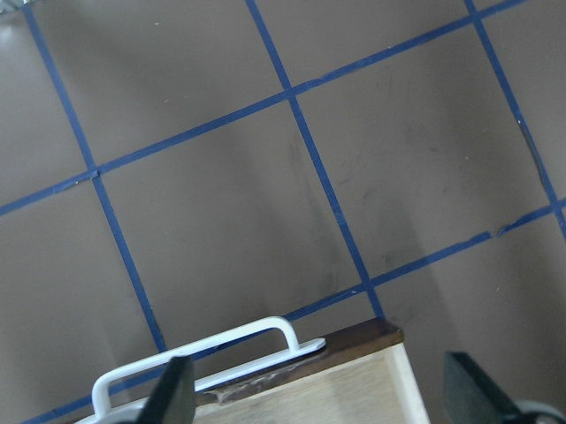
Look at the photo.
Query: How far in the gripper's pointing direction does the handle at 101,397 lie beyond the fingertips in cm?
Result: 14.9
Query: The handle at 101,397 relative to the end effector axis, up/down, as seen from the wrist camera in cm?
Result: 10.0 down
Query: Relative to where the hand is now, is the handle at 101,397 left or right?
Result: left
